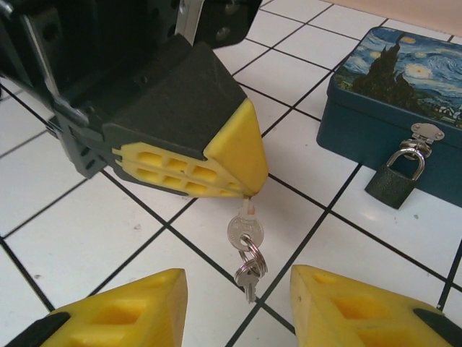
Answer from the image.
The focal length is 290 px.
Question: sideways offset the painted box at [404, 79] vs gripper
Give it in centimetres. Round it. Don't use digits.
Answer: right fifteen centimetres

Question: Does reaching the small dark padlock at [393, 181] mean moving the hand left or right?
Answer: right

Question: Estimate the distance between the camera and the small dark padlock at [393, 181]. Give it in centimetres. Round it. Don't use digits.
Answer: twenty-four centimetres

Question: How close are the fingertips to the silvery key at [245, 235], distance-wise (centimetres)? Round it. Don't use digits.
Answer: three centimetres

